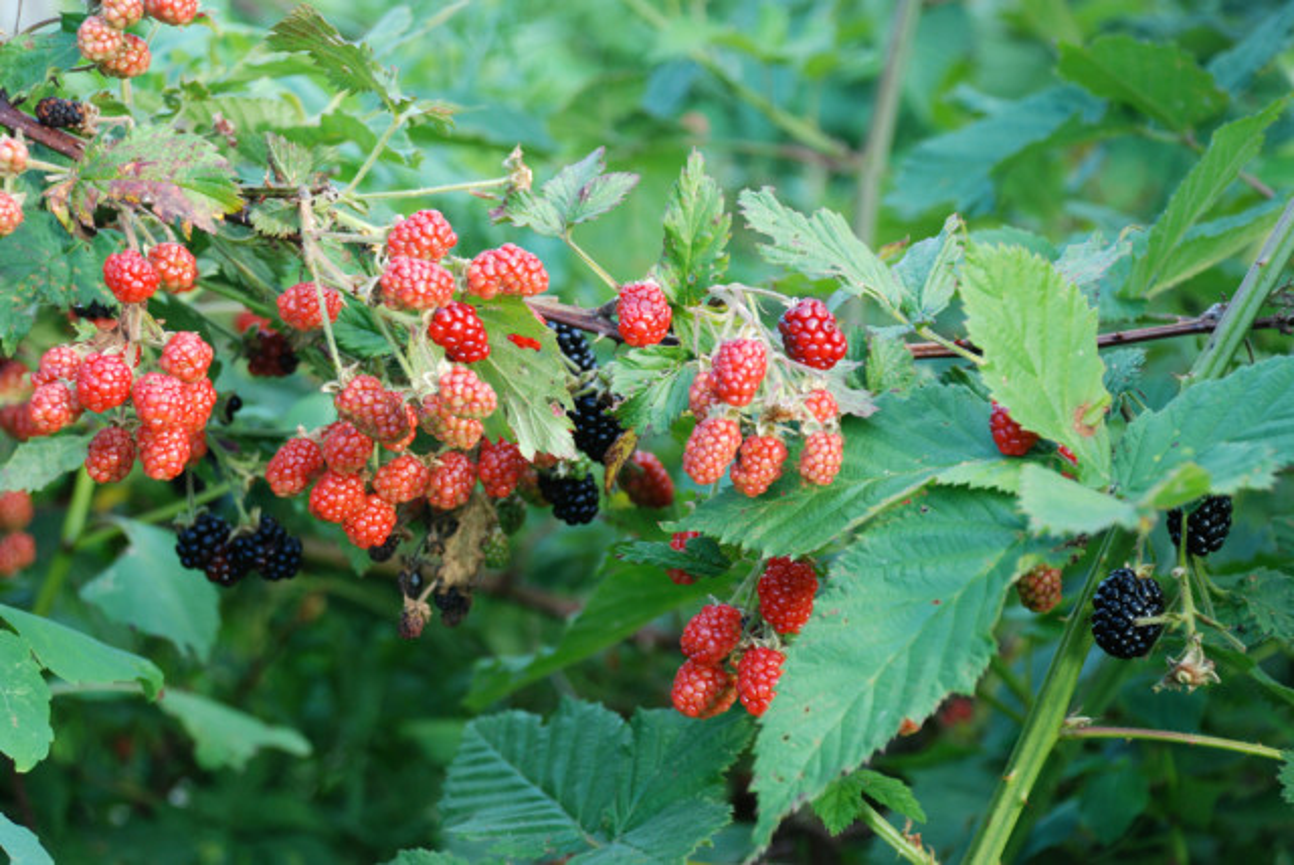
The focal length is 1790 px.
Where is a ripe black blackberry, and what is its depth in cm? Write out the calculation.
Location: (1125, 613)
Endpoints: (1123, 657), (1129, 570)
Size in pixels = √((1129 - 1123)² + (657 - 570)²) = 87 px
Physical size ≈ 1.9 cm
Depth = focal length · physical size / size in pixels = 1790 · 1.9 / 87 = 39.1 cm
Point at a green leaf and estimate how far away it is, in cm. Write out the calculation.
Location: (886, 639)
Endpoints: (757, 841), (999, 498)
Size in pixels = √((999 - 757)² + (841 - 498)²) = 420 px
Physical size ≈ 8.3 cm
Depth = focal length · physical size / size in pixels = 1790 · 8.3 / 420 = 35.4 cm
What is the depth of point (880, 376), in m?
0.39
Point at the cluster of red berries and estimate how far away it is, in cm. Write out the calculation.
Location: (765, 417)
Endpoints: (708, 484), (829, 312)
Size in pixels = √((829 - 708)² + (484 - 312)²) = 210 px
Physical size ≈ 4.3 cm
Depth = focal length · physical size / size in pixels = 1790 · 4.3 / 210 = 36.7 cm
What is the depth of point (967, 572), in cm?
35.7
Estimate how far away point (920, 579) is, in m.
0.36
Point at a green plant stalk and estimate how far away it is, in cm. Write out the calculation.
Location: (1173, 738)
Endpoints: (1062, 730), (1282, 752)
Size in pixels = √((1282 - 1062)² + (752 - 730)²) = 221 px
Physical size ≈ 5.0 cm
Depth = focal length · physical size / size in pixels = 1790 · 5.0 / 221 = 40.5 cm
